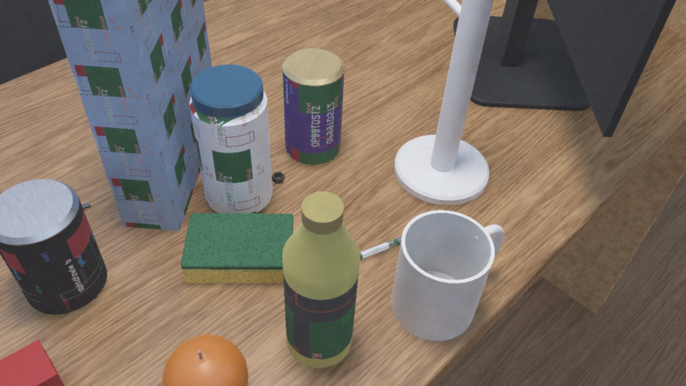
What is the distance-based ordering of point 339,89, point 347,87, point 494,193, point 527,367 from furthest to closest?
1. point 527,367
2. point 347,87
3. point 494,193
4. point 339,89

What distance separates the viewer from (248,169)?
0.606 meters

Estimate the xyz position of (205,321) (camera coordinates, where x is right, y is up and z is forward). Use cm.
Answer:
(-12.7, -11.9, 56.8)

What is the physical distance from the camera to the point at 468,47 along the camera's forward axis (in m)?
0.581

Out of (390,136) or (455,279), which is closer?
(455,279)

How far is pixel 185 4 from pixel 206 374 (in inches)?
13.80

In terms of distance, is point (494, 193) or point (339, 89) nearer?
point (339, 89)

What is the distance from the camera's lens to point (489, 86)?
82.3 cm

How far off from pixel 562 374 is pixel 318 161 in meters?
0.865

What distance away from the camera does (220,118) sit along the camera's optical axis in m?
0.559

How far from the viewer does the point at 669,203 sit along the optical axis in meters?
1.651

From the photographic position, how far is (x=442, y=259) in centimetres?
59.9

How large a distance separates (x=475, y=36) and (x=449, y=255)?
0.208 metres

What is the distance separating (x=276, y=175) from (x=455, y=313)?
10.66 inches

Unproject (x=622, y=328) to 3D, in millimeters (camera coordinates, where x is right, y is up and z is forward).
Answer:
(627, -304, 1372)

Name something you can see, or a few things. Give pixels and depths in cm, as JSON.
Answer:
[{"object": "can", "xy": [313, 106], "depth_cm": 64.9}, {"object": "bottle", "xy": [320, 283], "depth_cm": 45.0}, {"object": "monitor", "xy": [546, 64], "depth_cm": 86.6}]

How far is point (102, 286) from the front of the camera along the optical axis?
0.582 m

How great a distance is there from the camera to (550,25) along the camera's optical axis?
0.940m
